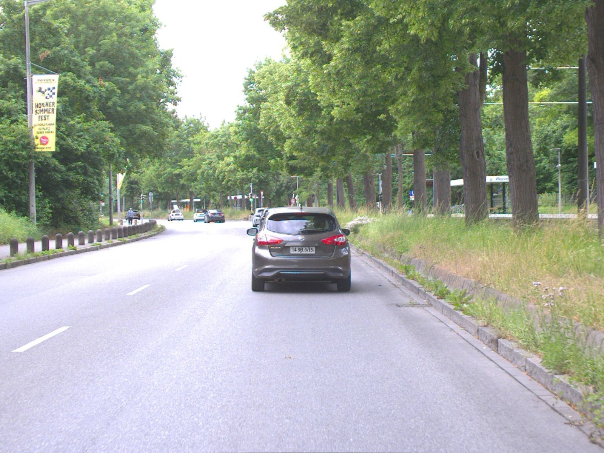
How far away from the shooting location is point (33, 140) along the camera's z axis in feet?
196

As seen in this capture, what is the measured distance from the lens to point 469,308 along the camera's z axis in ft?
55.9

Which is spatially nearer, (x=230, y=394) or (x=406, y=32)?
(x=230, y=394)

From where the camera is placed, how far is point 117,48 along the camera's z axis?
258 ft

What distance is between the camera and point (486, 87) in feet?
114

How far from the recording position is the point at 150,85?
78877 mm

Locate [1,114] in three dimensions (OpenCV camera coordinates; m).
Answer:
(-14.46, -5.33, 62.30)

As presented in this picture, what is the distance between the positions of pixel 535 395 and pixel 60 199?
5441 centimetres

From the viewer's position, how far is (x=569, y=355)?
10.6 meters

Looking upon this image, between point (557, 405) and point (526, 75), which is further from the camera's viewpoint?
point (526, 75)

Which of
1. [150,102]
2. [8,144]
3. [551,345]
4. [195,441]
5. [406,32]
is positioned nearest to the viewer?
[195,441]

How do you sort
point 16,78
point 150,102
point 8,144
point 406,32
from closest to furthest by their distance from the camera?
1. point 406,32
2. point 8,144
3. point 16,78
4. point 150,102

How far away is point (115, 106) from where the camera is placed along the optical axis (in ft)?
262

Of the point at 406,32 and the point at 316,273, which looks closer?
the point at 316,273

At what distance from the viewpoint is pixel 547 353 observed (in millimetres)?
11523

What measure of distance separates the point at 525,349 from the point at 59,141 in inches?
1963

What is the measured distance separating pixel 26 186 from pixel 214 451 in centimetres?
5412

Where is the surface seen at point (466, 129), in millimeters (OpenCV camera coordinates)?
(4685, -2744, 36751)

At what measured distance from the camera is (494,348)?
14.0 meters

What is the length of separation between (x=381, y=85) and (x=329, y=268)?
9.52m

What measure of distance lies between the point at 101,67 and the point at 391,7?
47.9 m

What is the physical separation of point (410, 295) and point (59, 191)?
1724 inches

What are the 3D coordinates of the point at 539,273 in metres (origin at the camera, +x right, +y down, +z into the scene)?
(2.83, 0.55, 15.38)
